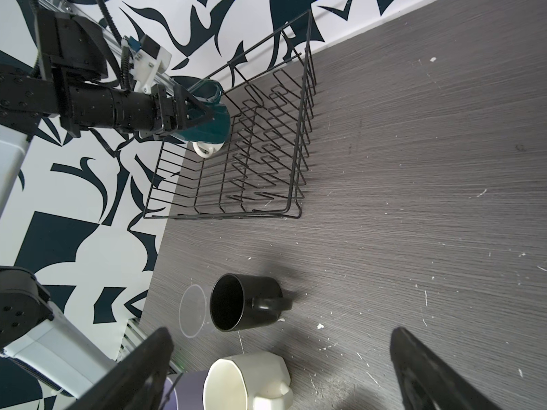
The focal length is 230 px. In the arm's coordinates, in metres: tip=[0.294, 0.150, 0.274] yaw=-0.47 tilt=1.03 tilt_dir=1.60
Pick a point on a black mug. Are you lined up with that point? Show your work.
Black mug: pixel (247, 301)
Where the gripper would land, going straight down: (420, 320)
Offset right in the picture ≈ -0.205 m
Offset up in the picture ≈ 0.020 m
Picture right, in the arm's axes = (cos(yaw), sin(yaw)) = (cos(-0.47), sin(-0.47)) = (0.892, -0.453)
Picture up, in the arm's axes = (-sin(yaw), cos(yaw)) = (0.453, 0.892)
Move = offset right × picture right + offset up × picture up = -0.205 × (0.892, -0.453) + 0.020 × (0.453, 0.892) = (-0.174, 0.111) m
Target = tip + move = (0.294, 0.150) + (-0.174, 0.111) = (0.120, 0.261) m
Length of the move = √((-0.174)² + 0.111²) = 0.206 m
Lined up (within 0.02 m)? 0.206 ≥ 0.02, so no
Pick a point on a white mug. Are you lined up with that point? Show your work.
White mug: pixel (247, 382)
Where the gripper would land, going straight down: (420, 320)
Offset right in the picture ≈ -0.187 m
Offset up in the picture ≈ -0.068 m
Picture right, in the arm's axes = (cos(yaw), sin(yaw)) = (cos(-0.47), sin(-0.47)) = (0.892, -0.453)
Picture up, in the arm's axes = (-sin(yaw), cos(yaw)) = (0.453, 0.892)
Move = offset right × picture right + offset up × picture up = -0.187 × (0.892, -0.453) + (-0.068) × (0.453, 0.892) = (-0.198, 0.024) m
Target = tip + move = (0.294, 0.150) + (-0.198, 0.024) = (0.096, 0.174) m
Length of the move = √((-0.198)² + 0.024²) = 0.199 m
Lined up (within 0.02 m)? 0.199 ≥ 0.02, so no
